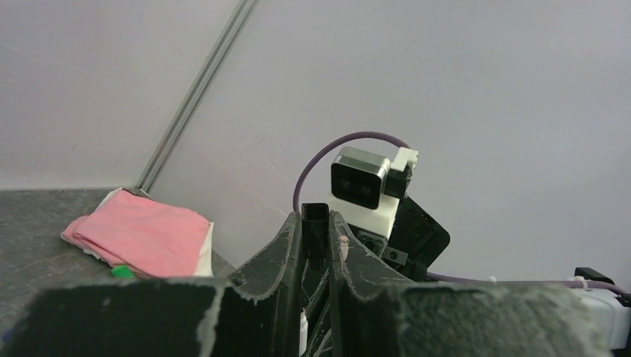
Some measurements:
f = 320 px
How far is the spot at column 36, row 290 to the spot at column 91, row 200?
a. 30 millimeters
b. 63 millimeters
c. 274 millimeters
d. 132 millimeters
c
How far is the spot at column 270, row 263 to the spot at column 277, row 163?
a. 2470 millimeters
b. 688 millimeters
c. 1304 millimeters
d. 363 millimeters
b
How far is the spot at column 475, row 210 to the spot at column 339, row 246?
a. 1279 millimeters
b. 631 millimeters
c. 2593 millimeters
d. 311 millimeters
b
